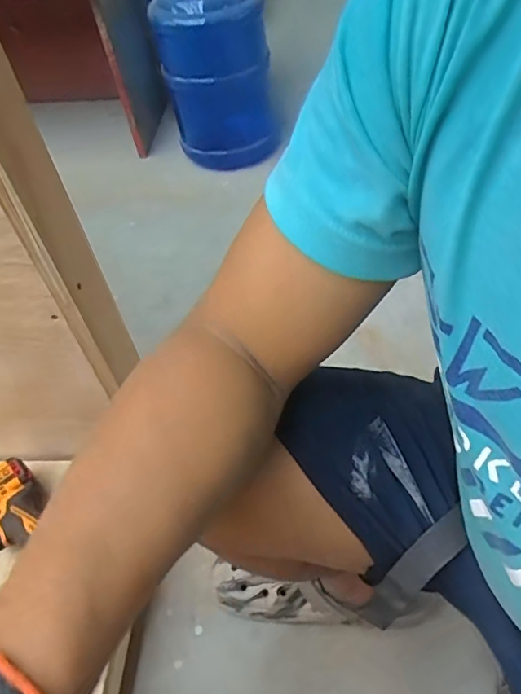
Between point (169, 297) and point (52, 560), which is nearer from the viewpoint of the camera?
point (52, 560)

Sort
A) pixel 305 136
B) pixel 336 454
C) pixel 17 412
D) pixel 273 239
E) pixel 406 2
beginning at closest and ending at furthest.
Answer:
1. pixel 406 2
2. pixel 305 136
3. pixel 273 239
4. pixel 336 454
5. pixel 17 412

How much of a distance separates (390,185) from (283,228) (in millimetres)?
63

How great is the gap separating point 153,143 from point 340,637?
1.369 m

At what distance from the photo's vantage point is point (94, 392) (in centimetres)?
64.6

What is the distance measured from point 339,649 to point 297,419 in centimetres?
42.1

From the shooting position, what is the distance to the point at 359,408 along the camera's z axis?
39.1cm

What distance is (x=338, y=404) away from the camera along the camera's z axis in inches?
15.39

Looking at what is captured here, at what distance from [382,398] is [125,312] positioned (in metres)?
0.788

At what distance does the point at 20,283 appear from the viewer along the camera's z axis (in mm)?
509

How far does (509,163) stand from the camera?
0.612ft

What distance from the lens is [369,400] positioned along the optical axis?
39.7cm

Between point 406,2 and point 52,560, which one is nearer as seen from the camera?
point 406,2

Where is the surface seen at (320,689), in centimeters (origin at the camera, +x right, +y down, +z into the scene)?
(7.0, 40.3, 62.1)

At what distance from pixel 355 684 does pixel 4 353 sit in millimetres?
555

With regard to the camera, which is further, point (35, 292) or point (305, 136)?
point (35, 292)

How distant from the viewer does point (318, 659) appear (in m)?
0.639

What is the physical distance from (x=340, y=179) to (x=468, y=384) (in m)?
0.110

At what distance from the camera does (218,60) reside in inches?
48.24

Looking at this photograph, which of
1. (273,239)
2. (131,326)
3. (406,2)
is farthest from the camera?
(131,326)

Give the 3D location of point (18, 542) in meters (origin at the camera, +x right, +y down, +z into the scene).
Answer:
(-0.291, 0.237, 0.652)

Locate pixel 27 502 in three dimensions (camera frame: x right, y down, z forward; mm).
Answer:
(-290, 195, 675)

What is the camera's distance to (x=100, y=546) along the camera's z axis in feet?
0.773
